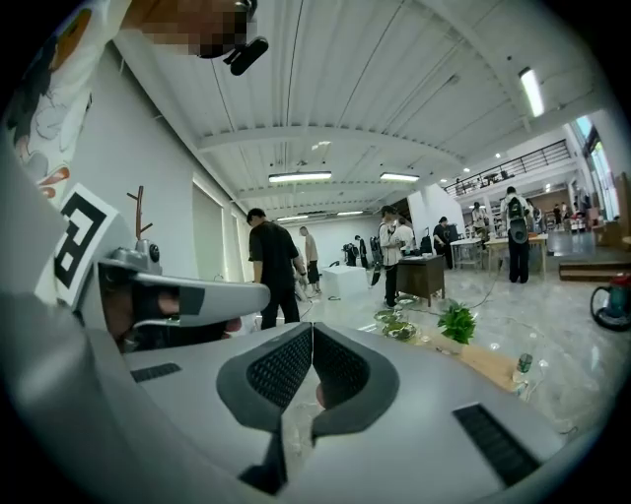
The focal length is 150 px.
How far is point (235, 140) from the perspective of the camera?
147.9 centimetres

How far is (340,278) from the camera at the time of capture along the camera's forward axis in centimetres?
333.8

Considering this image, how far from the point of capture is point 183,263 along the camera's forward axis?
1370mm

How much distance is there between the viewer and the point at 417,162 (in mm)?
2769

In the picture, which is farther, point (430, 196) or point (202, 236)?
point (430, 196)

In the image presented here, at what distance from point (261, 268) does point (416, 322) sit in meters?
2.046

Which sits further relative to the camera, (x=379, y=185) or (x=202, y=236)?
(x=379, y=185)

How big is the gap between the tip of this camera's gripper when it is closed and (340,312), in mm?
2699

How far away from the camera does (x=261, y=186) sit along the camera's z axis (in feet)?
10.606

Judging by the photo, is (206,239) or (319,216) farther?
(319,216)

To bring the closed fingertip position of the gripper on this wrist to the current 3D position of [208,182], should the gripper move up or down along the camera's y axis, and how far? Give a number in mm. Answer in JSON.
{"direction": "up", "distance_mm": 1222}

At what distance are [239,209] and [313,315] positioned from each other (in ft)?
11.863

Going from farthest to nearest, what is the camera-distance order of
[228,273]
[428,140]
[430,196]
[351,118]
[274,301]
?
1. [430,196]
2. [228,273]
3. [428,140]
4. [351,118]
5. [274,301]

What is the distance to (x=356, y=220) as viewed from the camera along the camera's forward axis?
5.251m

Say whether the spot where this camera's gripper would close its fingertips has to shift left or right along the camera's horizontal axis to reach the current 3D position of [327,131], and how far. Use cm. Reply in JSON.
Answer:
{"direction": "right", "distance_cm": 18.8}

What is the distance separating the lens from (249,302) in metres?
0.112

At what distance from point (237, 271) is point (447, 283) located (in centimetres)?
473.7

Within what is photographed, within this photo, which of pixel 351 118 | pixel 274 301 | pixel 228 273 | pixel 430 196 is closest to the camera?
pixel 274 301

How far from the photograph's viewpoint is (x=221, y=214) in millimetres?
3069

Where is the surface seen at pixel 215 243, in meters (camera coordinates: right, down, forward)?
(-2.024, -0.154, 2.691)

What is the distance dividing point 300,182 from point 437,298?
3.747 meters

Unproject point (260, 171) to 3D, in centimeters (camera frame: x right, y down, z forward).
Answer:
(-106.3, -156.8, 262.1)

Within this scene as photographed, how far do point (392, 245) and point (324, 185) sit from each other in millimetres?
2375

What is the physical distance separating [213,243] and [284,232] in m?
2.062

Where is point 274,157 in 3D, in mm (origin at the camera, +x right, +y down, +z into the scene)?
(-690, -1622, 2250)

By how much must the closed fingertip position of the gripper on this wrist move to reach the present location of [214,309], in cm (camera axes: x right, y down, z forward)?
(-6.5, -1.1, -1.6)

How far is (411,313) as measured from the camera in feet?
6.224
